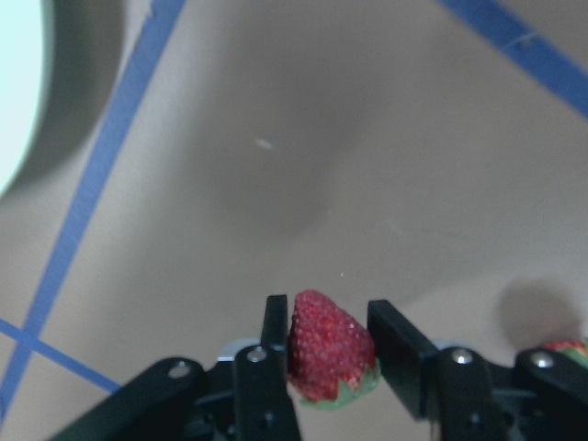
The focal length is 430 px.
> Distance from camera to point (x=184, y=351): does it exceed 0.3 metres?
no
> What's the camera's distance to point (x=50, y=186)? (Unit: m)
0.168 metres
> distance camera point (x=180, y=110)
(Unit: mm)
145 millimetres
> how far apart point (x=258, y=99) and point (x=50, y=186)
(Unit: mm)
92 millimetres
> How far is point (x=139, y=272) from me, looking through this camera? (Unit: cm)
18.1 centimetres
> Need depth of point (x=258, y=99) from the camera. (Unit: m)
0.140 metres
